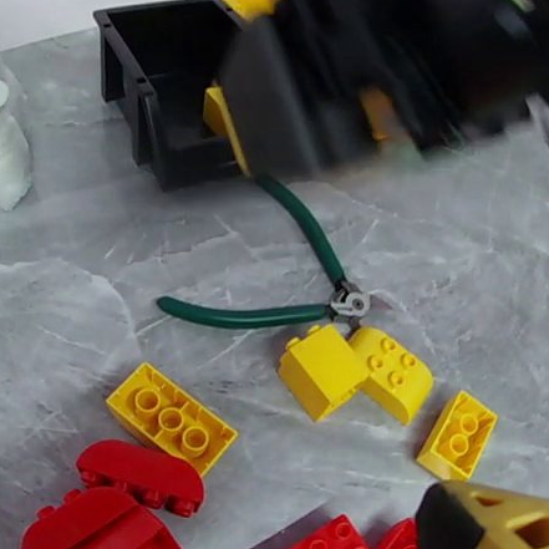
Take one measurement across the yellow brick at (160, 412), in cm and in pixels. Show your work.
Physical size: about 6.5 cm
Endpoints: (121, 383), (219, 458)
Size in pixels = sqrt((219 - 121)^2 + (458 - 383)^2) = 123 px
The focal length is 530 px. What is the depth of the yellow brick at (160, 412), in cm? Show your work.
Distance from the camera = focal length * physical size / size in pixels = 530 * 6.5 / 123 = 28.0 cm
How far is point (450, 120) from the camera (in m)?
0.15
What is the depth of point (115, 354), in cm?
30.5
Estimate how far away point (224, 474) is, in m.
0.27
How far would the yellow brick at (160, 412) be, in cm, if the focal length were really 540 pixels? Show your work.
Distance from the camera = focal length * physical size / size in pixels = 540 * 6.5 / 123 = 28.5 cm
